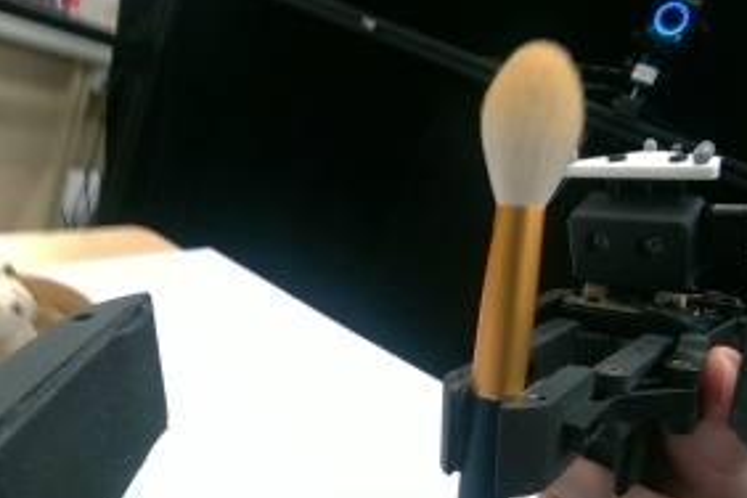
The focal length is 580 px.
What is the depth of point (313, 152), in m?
1.290
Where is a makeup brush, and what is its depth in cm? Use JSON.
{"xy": [533, 115], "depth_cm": 12.6}
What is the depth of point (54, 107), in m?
1.693
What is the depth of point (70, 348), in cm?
7.3
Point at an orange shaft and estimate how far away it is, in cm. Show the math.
Location: (509, 295)
Endpoints: (495, 399), (521, 208)
Size in the image = √((521 - 495)² + (399 - 208)²) = 193 px
Real size ≈ 4.5 cm
Distance from the camera = focal length × real size / size in the image = 580 × 4.5 / 193 = 13.5 cm
